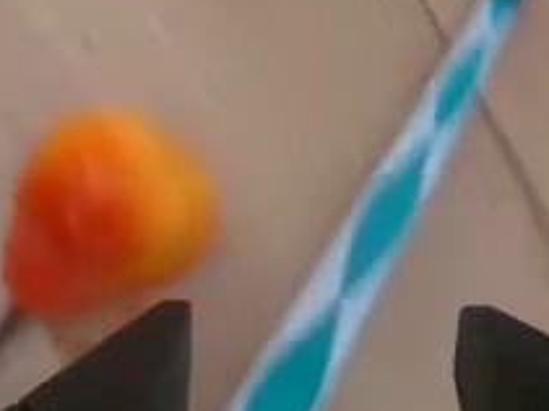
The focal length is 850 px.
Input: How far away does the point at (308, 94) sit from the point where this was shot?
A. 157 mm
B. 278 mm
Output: A.
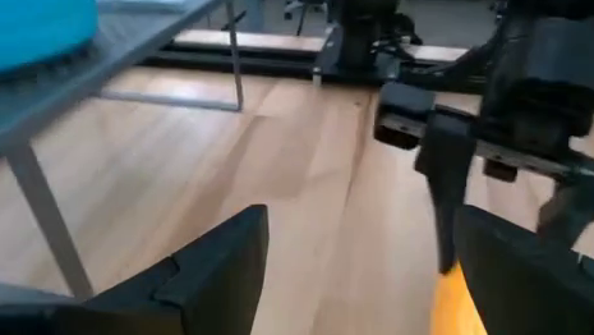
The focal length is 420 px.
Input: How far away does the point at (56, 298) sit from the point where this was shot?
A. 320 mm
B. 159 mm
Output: A.
